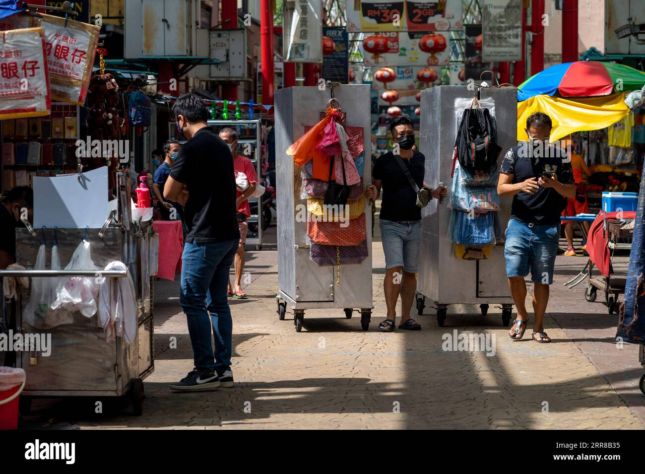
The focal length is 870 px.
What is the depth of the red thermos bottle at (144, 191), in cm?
772.7
